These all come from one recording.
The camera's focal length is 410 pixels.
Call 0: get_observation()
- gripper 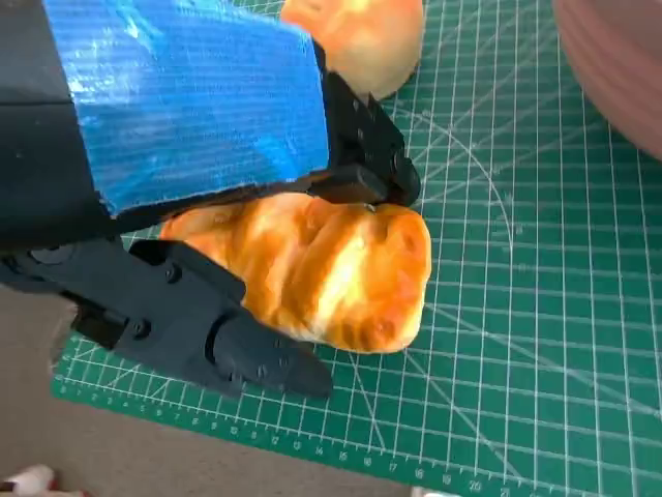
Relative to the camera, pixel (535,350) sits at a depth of 14.9 centimeters.
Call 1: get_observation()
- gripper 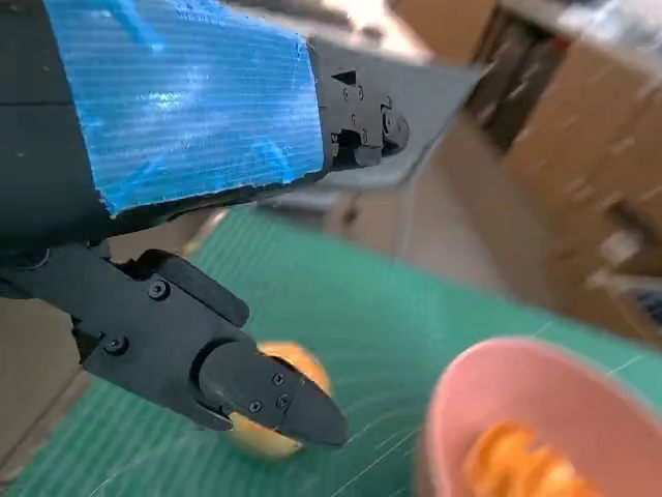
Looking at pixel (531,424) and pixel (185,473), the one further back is pixel (531,424).
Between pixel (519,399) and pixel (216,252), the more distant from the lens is pixel (216,252).
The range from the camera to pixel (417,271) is 47.9 centimeters.
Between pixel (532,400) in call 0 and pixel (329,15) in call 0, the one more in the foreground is pixel (532,400) in call 0.
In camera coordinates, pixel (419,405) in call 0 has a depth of 15.2 centimeters.
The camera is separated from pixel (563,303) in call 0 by 15.2 centimeters.
